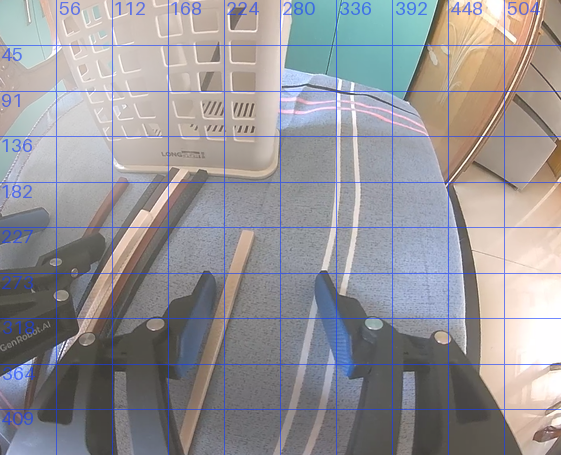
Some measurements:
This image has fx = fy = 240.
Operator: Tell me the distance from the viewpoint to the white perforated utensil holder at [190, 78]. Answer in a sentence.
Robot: The white perforated utensil holder at [190, 78] lies at roughly 10.0 centimetres from the camera.
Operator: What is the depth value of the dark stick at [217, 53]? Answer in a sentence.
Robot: Relative to the camera, the dark stick at [217, 53] sits at a depth of 9.3 centimetres.
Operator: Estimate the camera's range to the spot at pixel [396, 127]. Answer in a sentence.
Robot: Seen from the camera, the spot at pixel [396, 127] lies at a depth of 19.2 centimetres.
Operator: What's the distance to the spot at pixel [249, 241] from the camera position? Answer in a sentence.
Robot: The z-distance from the camera to the spot at pixel [249, 241] is 13.2 centimetres.
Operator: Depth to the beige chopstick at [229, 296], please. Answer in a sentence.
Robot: The image puts the beige chopstick at [229, 296] at a depth of 11.6 centimetres.
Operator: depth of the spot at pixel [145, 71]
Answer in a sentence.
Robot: In camera coordinates, the spot at pixel [145, 71] has a depth of 9.3 centimetres.
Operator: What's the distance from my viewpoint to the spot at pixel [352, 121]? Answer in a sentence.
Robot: Seen from the camera, the spot at pixel [352, 121] lies at a depth of 18.7 centimetres.
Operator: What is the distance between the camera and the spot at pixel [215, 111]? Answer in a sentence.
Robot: The camera sees the spot at pixel [215, 111] at a depth of 12.4 centimetres.
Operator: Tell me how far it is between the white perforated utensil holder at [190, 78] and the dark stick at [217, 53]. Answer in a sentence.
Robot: The real-world distance between the white perforated utensil holder at [190, 78] and the dark stick at [217, 53] is approximately 1.9 centimetres.
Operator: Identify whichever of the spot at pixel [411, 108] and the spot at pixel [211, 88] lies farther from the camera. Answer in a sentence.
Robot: Of the spot at pixel [411, 108] and the spot at pixel [211, 88], the one sitting further away is the spot at pixel [411, 108].
